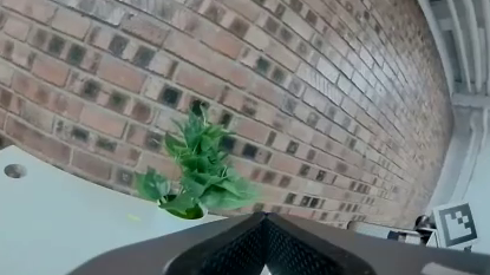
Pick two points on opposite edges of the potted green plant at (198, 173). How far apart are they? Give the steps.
Actual span ≈ 19.7 cm
Opposite edges: (166, 150), (243, 206)
Apparent span = √((243 - 166)² + (206 - 150)²) = 95 px
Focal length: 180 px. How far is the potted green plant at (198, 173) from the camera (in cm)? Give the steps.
Distance from the camera = focal length × actual span / apparent span = 180 × 19.7 / 95 = 37.3 cm
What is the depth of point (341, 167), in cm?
74.9
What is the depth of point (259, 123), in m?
0.531
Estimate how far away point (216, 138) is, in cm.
35.0
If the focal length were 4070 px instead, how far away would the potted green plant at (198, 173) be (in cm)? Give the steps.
Distance from the camera = focal length × actual span / apparent span = 4070 × 19.7 / 95 = 844.0 cm
